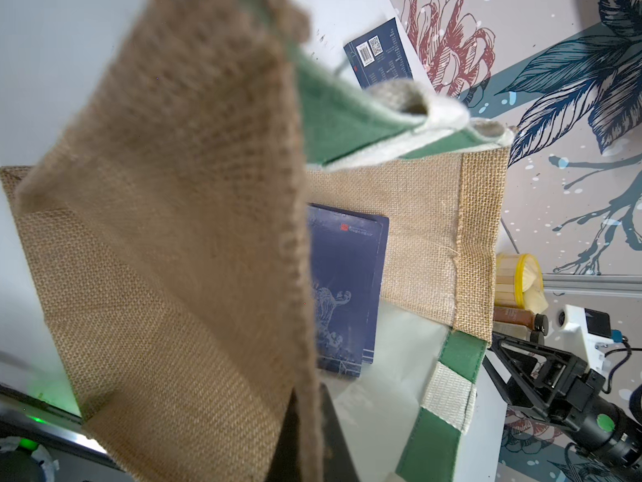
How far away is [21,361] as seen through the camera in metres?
0.20

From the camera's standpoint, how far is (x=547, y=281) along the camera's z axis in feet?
3.03

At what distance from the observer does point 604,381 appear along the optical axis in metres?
0.31

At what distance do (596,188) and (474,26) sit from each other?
0.45 metres

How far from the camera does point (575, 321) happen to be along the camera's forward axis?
364 millimetres

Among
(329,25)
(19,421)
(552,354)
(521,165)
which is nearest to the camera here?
(19,421)

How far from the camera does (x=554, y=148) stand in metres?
0.64

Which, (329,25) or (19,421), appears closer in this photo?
(19,421)

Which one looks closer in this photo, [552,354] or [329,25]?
[552,354]

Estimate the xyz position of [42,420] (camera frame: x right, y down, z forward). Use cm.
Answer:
(-20.8, 12.5, 19.7)

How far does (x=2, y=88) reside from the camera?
7.75 inches

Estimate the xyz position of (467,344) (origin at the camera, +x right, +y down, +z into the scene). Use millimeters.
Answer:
(131, 87, 259)

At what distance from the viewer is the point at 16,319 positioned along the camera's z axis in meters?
0.20

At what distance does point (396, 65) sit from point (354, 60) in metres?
0.11

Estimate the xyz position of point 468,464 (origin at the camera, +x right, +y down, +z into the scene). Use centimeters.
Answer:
(30.6, 43.6, 59.8)

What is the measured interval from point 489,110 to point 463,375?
0.60m

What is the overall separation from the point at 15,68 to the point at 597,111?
85.6 centimetres

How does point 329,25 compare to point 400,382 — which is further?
point 329,25

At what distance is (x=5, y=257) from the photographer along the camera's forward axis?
193mm

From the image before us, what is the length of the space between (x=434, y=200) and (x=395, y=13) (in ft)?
1.58

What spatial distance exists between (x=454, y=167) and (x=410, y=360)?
0.504 feet

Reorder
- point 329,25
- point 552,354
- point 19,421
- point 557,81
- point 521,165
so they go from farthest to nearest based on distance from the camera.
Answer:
point 521,165 → point 557,81 → point 329,25 → point 552,354 → point 19,421

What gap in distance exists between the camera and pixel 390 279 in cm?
27.1
